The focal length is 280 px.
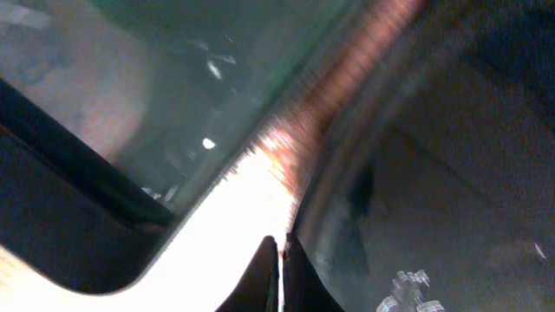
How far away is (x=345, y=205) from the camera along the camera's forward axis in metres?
0.109

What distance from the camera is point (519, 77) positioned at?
0.299ft

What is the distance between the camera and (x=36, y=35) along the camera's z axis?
10.4cm

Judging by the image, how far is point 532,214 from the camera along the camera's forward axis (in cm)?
10.2

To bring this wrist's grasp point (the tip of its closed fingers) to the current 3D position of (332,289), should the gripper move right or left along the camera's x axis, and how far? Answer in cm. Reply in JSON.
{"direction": "right", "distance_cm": 2.5}

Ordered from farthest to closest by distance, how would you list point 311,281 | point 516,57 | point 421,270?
point 421,270, point 516,57, point 311,281

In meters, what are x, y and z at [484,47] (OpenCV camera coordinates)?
(0.067, -0.035, 0.090)

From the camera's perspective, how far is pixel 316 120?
10.1cm

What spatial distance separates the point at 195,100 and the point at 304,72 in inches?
1.62

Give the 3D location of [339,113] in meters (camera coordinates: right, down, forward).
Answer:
(0.023, -0.015, 0.100)

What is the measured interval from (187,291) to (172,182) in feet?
0.178

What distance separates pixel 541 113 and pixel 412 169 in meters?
0.044

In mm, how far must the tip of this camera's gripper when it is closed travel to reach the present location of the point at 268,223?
21

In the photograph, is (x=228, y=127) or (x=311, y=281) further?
(x=228, y=127)

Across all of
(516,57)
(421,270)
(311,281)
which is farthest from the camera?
(421,270)

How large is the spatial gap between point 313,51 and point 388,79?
0.028 metres

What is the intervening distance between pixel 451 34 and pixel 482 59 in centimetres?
1.3

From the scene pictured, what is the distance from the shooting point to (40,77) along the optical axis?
10.8cm

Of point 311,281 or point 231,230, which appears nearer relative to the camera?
point 311,281

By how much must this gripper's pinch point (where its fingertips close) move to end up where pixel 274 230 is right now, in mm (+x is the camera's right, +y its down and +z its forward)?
(0, -4, 19)

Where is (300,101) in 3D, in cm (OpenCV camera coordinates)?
(0.9, -1.9, 10.0)

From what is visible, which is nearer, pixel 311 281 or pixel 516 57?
pixel 311 281

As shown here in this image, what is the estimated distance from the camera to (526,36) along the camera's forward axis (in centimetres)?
8.8

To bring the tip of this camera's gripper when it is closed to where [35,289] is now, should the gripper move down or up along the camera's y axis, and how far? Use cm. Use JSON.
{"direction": "down", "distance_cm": 3.5}

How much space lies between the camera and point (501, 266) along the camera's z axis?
0.355ft

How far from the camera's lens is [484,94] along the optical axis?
0.093m
